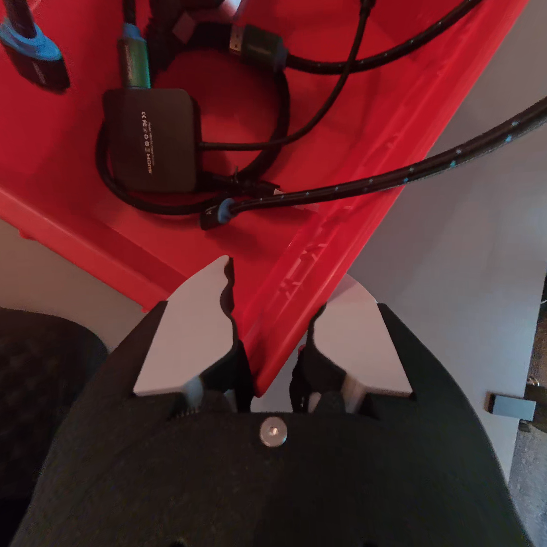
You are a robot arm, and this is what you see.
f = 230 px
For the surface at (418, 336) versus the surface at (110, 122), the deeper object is the surface at (418, 336).
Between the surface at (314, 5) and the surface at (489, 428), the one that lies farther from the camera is the surface at (489, 428).
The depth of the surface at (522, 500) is 106.7 cm.
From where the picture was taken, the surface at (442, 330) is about 20.9 cm away.
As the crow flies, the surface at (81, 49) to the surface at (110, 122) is 5.4 cm.
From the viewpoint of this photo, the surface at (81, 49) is 14.7 cm away.
